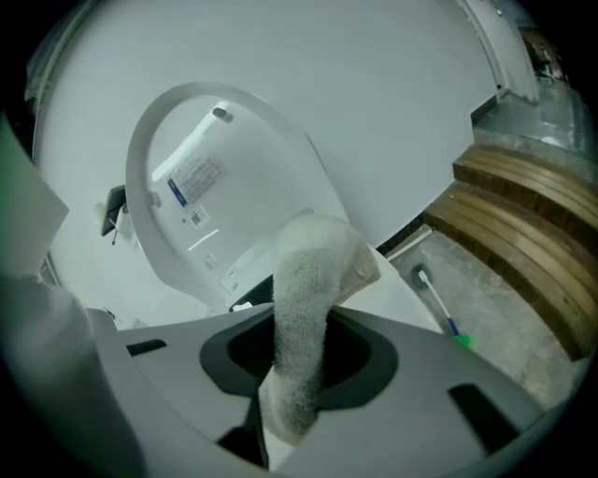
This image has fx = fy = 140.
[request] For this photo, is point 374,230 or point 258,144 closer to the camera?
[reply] Of point 374,230 and point 258,144, the camera is closer to point 258,144.
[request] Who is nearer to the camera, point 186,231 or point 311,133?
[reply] Comparing how far point 186,231 and point 311,133 are from the camera, the nearer is point 186,231.
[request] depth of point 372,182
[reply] Measured from the camera, point 372,182 is 0.515 metres away.
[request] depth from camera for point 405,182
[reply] Point 405,182 appears at a camera distance of 0.530 metres.
